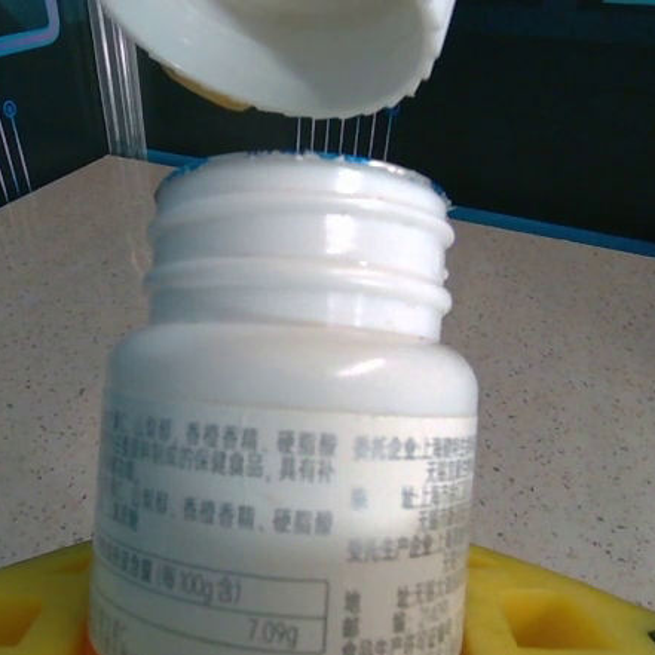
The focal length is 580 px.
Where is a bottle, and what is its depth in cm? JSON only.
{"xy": [290, 437], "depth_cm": 5.0}
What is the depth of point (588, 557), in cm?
29.1
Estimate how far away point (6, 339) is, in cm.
44.3
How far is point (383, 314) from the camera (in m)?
0.056
